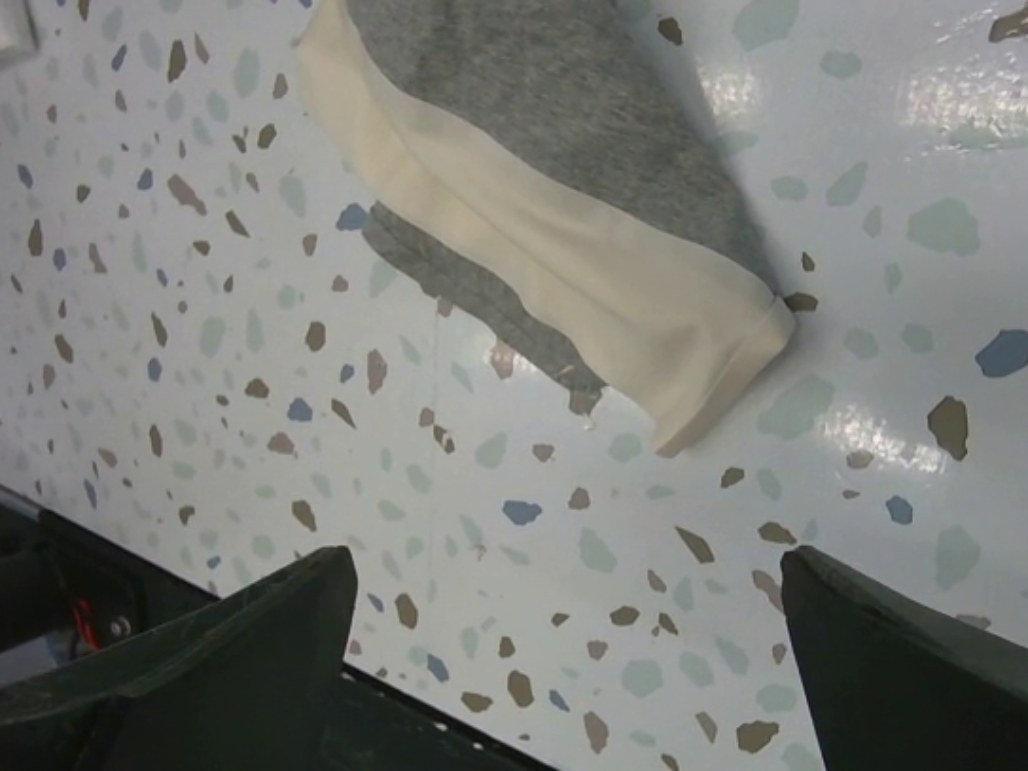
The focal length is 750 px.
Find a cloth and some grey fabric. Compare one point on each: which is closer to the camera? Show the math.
Cloth: pixel (512, 131), depth ≈ 23.6 cm
Grey fabric: pixel (453, 279), depth ≈ 29.5 cm
Compare the depths: 23.6 < 29.5
Answer: cloth
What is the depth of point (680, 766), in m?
0.31
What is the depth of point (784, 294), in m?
0.24
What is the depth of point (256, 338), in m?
0.37
